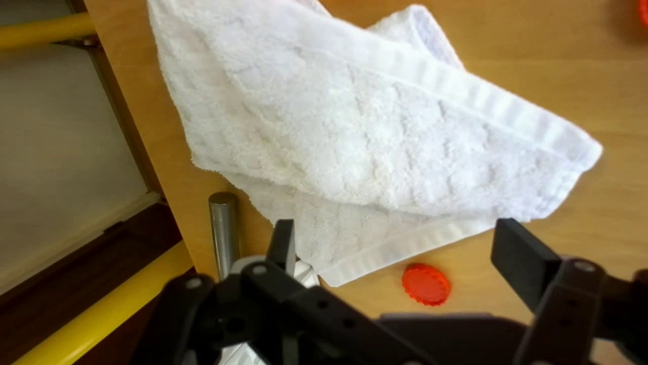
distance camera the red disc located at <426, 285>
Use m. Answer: About 0.248 meters from the camera.
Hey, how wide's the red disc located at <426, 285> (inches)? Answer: roughly 1.3 inches
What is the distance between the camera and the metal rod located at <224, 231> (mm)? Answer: Around 318 millimeters.
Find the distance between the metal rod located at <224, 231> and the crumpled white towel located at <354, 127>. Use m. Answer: 0.188 meters or so.
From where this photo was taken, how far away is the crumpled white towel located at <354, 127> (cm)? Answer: It's 17.5 centimeters away.
